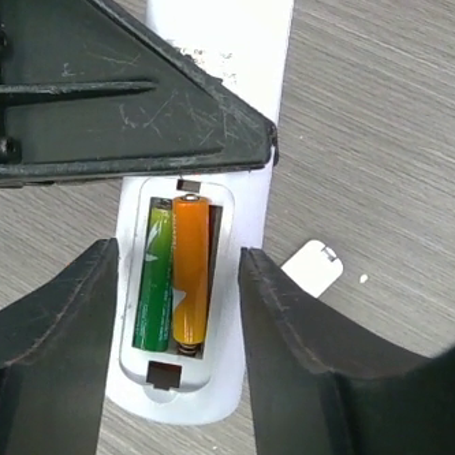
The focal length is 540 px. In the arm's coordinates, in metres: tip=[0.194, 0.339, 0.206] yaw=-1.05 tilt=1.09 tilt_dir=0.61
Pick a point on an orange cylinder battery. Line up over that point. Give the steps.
Orange cylinder battery: pixel (191, 269)
Spot straight below the gripper: (177, 258)
Gap right in the image ≈ 0.004 m
Gap up in the image ≈ -0.003 m
Image right, in the arm's axes = (cos(yaw), sin(yaw)) = (cos(-1.05), sin(-1.05)) = (0.498, -0.867)
Image up, in the arm's axes = (-sin(yaw), cos(yaw)) = (0.867, 0.498)
Move = gap right × image right + gap up × image up = 0.004 × (0.498, -0.867) + (-0.003) × (0.867, 0.498) = (-0.001, -0.005) m
Goal = tip + move = (0.194, 0.339) + (-0.001, -0.005) = (0.193, 0.334) m
Length of the move = √((-0.001)² + (-0.005)²) = 0.005 m
Lined up before moving (within 0.02 m)? 0.005 < 0.02, so yes
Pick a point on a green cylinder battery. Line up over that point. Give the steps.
Green cylinder battery: pixel (155, 276)
Spot straight below the gripper: (177, 258)
Gap right in the image ≈ -0.006 m
Gap up in the image ≈ -0.005 m
Image right, in the arm's axes = (cos(yaw), sin(yaw)) = (cos(-1.05), sin(-1.05)) = (0.498, -0.867)
Image up, in the arm's axes = (-sin(yaw), cos(yaw)) = (0.867, 0.498)
Move = gap right × image right + gap up × image up = -0.006 × (0.498, -0.867) + (-0.005) × (0.867, 0.498) = (-0.007, 0.003) m
Goal = tip + move = (0.194, 0.339) + (-0.007, 0.003) = (0.187, 0.342) m
Length of the move = √((-0.007)² + 0.003²) = 0.008 m
Lined up before moving (within 0.02 m)? 0.008 < 0.02, so yes
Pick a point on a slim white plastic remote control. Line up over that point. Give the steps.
Slim white plastic remote control: pixel (219, 17)
Spot straight below the gripper: (177, 258)
Gap right in the image ≈ 0.014 m
Gap up in the image ≈ 0.067 m
Image right, in the arm's axes = (cos(yaw), sin(yaw)) = (cos(-1.05), sin(-1.05)) = (0.498, -0.867)
Image up, in the arm's axes = (-sin(yaw), cos(yaw)) = (0.867, 0.498)
Move = gap right × image right + gap up × image up = 0.014 × (0.498, -0.867) + 0.067 × (0.867, 0.498) = (0.065, 0.021) m
Goal = tip + move = (0.194, 0.339) + (0.065, 0.021) = (0.259, 0.360) m
Length of the move = √(0.065² + 0.021²) = 0.068 m
Lined up before moving (within 0.02 m)? 0.068 ≥ 0.02, so no
